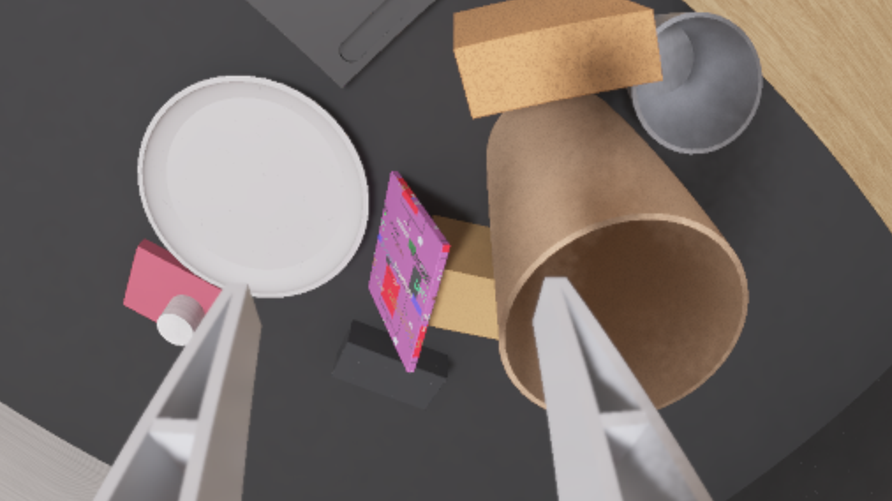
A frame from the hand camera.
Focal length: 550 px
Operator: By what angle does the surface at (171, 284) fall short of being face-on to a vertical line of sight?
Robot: 0 degrees
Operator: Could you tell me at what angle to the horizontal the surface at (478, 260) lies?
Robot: 90 degrees
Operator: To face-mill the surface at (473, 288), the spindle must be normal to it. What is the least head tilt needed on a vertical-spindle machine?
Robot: 0 degrees
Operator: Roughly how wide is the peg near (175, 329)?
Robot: 4 cm
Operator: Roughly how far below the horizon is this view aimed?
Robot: 59 degrees
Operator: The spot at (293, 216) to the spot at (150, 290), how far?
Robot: 17 cm
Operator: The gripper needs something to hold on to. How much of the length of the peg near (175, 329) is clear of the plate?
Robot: 3 cm
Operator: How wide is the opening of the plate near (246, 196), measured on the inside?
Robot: 19 cm
